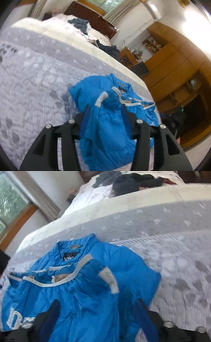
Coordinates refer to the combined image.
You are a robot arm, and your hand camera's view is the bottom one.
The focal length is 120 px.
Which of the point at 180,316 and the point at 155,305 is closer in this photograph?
the point at 180,316

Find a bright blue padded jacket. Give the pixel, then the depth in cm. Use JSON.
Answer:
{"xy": [81, 311], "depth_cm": 21.5}

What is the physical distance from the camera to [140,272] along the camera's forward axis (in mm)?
214

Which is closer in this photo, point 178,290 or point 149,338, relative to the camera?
point 149,338

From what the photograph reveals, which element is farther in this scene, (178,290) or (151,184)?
(151,184)

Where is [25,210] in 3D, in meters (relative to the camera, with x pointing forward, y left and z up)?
(1.670, 1.335, 0.823)

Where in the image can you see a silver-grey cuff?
(109, 278)

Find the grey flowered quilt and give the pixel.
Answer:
[208, 271]

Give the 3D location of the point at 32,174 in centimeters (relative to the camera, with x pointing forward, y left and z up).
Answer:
(162.2, 131.8, 159.4)

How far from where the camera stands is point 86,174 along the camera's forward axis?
226.6 cm

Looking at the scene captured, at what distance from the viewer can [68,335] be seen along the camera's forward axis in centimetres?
19.3

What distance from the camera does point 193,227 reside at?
9.87 inches

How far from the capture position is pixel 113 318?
6.68 inches

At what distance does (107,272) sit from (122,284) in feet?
0.118

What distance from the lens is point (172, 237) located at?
0.867 ft

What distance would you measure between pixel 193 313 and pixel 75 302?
0.229 meters

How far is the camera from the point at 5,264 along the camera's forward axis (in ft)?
3.583

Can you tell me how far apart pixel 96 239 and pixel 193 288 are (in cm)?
28.0

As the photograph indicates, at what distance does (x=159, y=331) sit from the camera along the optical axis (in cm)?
6.5

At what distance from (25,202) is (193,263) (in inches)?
97.09
